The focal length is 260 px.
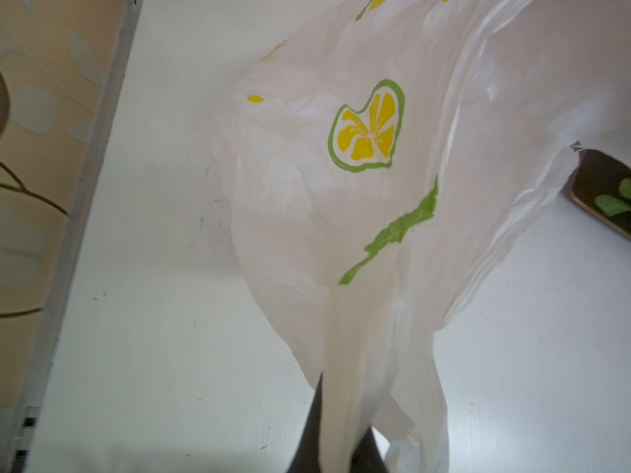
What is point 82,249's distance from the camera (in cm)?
36.1

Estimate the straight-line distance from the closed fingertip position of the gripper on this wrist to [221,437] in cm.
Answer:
27.0

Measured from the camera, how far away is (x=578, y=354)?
0.895 ft

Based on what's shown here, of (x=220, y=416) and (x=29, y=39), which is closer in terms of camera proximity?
(x=220, y=416)

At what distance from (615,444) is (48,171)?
759 millimetres

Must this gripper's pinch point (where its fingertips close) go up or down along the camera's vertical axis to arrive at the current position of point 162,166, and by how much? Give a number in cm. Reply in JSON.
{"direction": "up", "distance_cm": 14.1}

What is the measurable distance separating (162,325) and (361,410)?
32.2 cm

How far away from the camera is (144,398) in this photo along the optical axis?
0.309 m

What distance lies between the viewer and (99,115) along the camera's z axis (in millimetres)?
467

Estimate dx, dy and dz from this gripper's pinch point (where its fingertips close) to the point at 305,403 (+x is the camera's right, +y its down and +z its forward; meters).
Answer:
(-0.018, 0.120, 0.197)

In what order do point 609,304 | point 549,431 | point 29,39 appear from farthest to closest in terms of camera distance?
point 29,39 > point 609,304 > point 549,431

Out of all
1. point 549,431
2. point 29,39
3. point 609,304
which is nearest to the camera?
point 549,431

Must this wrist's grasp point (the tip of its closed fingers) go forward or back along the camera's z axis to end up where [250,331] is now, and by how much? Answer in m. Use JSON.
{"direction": "forward", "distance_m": 0.222}

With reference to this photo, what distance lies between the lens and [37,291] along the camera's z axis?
0.391 metres

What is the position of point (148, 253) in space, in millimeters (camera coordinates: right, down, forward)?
(-207, 20, 351)

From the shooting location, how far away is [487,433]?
265mm

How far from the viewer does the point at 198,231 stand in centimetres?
35.2

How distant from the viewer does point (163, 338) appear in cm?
32.3

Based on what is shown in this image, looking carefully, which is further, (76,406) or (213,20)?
(213,20)

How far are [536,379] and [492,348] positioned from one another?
0.054 meters

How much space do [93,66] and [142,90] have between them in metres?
0.124

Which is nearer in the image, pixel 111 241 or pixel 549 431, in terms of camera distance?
pixel 549 431

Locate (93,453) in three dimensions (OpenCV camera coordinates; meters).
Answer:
(-0.232, 0.214, 0.301)

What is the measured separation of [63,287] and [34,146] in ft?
0.588

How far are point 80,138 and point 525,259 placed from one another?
65.7 cm

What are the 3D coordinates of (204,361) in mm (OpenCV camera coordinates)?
(-124, 133, 312)

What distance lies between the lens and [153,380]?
313 mm
